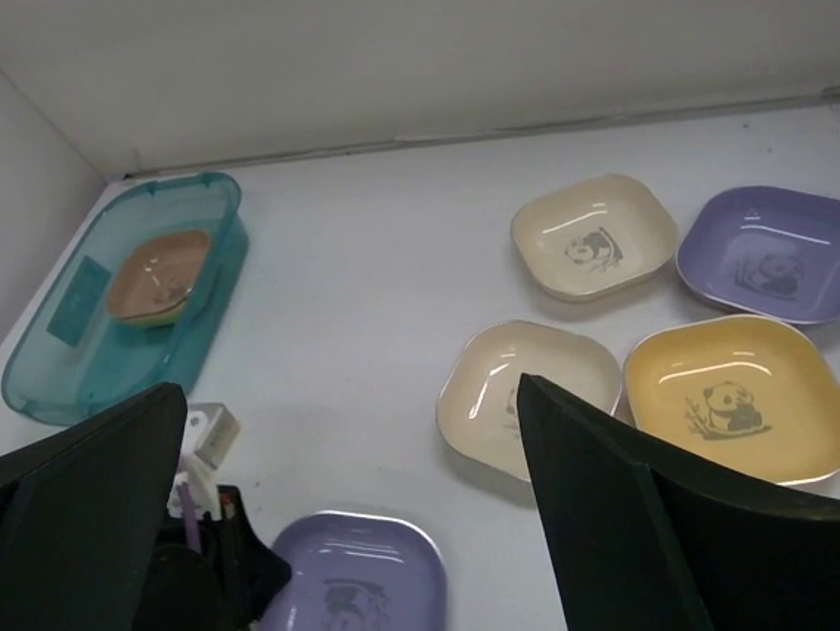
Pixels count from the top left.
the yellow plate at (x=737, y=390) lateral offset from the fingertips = right by 307 mm
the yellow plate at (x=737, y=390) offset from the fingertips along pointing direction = 176 mm
